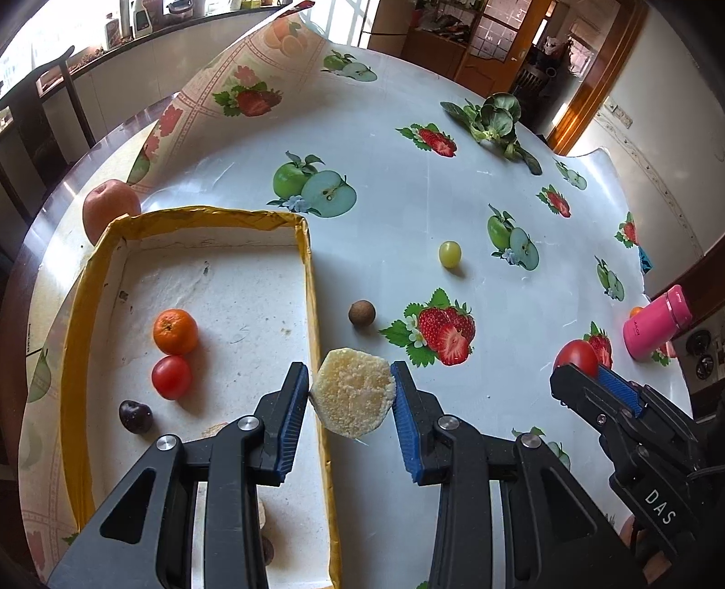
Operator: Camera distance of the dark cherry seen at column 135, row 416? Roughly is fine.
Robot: roughly 13 centimetres
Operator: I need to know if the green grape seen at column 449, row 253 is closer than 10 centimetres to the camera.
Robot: no
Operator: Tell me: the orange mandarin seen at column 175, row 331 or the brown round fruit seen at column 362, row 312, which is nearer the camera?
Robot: the orange mandarin
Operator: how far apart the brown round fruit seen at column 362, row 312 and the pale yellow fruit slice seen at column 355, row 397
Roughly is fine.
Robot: roughly 12 centimetres
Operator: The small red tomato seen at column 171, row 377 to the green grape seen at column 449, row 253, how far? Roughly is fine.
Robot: roughly 26 centimetres
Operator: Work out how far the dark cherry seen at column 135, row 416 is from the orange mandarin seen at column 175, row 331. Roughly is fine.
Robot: roughly 7 centimetres
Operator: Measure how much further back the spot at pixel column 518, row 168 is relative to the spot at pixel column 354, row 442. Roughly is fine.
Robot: roughly 21 centimetres
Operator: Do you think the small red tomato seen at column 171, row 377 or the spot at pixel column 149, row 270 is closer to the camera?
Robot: the small red tomato seen at column 171, row 377
